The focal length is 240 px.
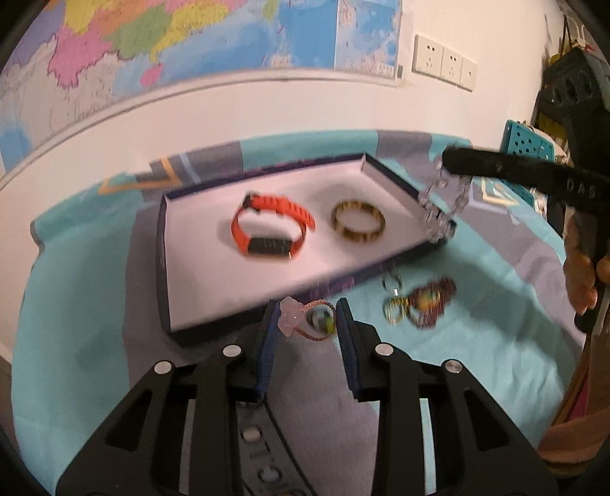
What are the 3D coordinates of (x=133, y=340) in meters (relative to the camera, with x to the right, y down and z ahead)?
(-0.147, 0.079, 0.147)

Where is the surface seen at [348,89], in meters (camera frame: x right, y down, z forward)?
(0.072, -0.271, 0.333)

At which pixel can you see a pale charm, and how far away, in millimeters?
(291,318), 123 millimeters

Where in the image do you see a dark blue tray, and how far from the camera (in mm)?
(214, 331), 151 mm

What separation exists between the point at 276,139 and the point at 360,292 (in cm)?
27.1

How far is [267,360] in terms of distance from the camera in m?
0.078

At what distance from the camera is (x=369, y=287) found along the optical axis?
8.02 inches

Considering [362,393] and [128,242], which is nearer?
[362,393]

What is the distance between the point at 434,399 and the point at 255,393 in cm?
6.2

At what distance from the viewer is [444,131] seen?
470mm

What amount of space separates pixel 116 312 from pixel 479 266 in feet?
1.288

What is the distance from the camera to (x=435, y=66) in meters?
0.332

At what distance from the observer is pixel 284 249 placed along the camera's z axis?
213 mm

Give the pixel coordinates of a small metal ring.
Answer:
[392, 282]

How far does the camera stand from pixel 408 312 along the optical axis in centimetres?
18.4

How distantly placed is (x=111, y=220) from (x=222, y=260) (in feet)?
0.729

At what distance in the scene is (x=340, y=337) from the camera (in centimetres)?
9.8

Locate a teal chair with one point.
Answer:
(526, 145)

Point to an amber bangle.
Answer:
(358,221)

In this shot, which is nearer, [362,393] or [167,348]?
[362,393]

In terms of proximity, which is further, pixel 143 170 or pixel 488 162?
pixel 143 170

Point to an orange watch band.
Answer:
(271, 233)

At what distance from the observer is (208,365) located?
0.217ft
